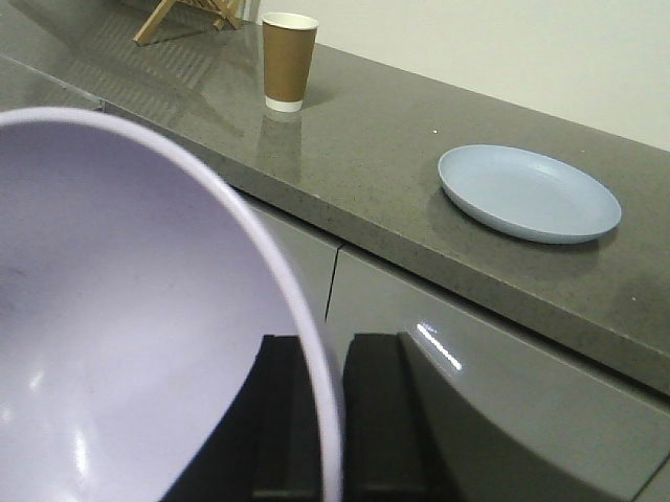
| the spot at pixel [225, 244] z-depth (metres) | 0.136 |
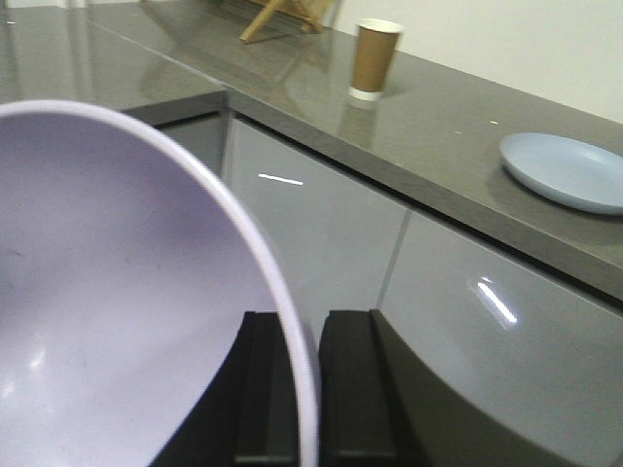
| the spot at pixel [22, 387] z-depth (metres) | 0.160 |
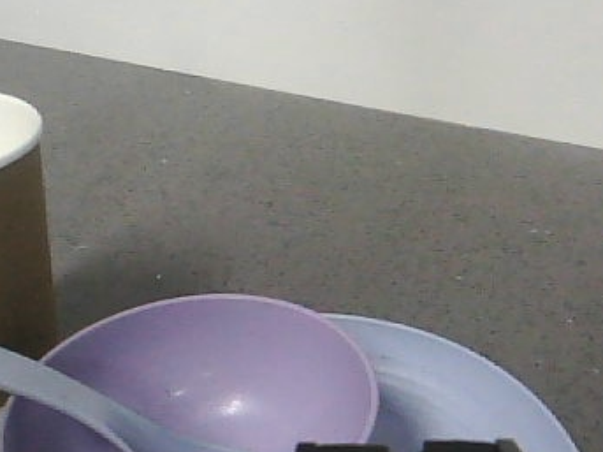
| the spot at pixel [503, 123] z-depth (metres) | 0.672 |
